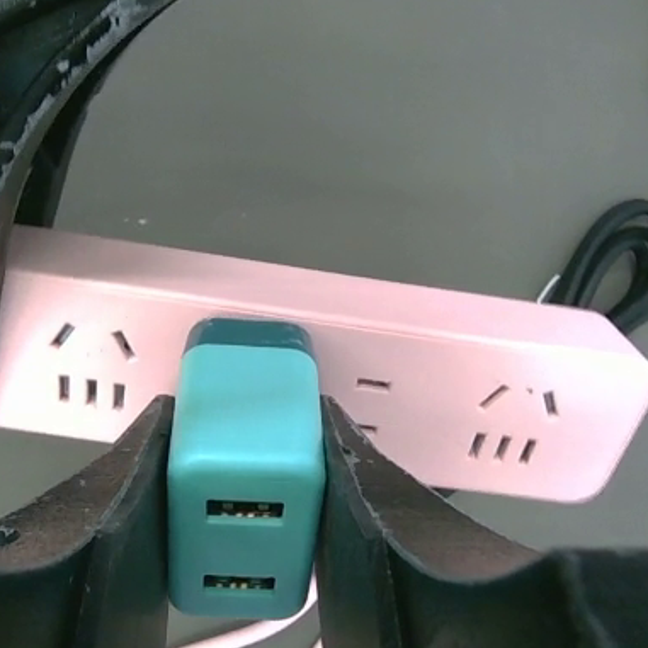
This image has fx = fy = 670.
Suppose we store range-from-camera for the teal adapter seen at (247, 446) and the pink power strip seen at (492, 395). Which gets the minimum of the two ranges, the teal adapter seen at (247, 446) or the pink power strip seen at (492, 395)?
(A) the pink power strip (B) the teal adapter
(B)
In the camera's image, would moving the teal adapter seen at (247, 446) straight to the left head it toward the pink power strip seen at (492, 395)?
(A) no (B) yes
(A)
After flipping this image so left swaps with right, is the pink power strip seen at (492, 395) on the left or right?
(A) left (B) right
(A)
